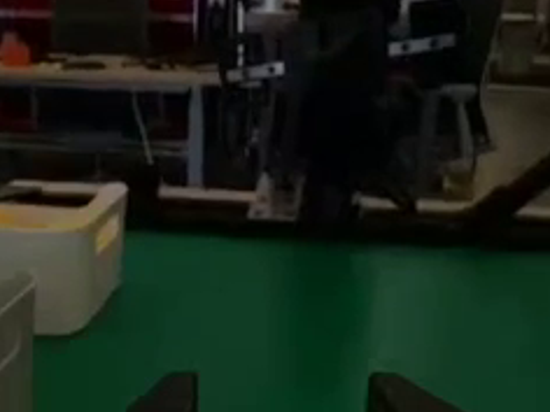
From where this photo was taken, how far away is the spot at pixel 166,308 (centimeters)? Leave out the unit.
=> 57.8
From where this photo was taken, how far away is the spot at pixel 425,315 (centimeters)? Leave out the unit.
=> 58.3
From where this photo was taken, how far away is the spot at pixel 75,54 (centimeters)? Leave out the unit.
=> 334.8
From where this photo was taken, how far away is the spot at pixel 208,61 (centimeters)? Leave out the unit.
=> 311.4
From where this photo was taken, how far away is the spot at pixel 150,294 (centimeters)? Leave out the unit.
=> 60.2
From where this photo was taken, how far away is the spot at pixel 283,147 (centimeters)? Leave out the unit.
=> 73.3
